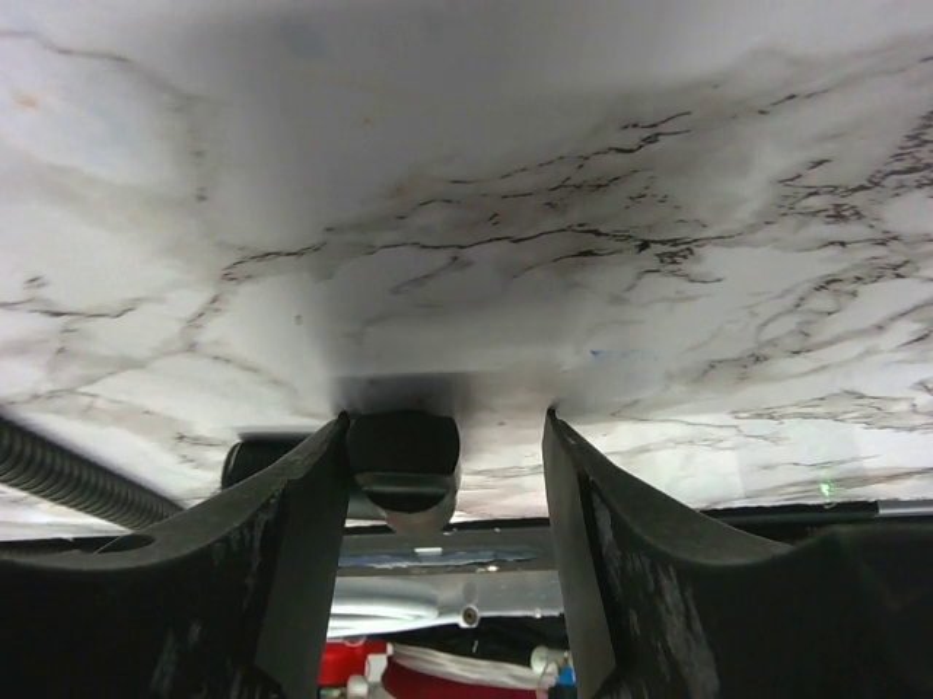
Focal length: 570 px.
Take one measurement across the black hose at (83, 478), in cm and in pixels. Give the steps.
True size ≈ 1.5 cm
Edge pixels: (70, 506), (91, 462)
Size in the image = √((91 − 70)² + (506 − 462)²) = 49 px
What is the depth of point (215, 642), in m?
0.067
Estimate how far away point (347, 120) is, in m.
0.066
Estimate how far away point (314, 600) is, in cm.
10.6
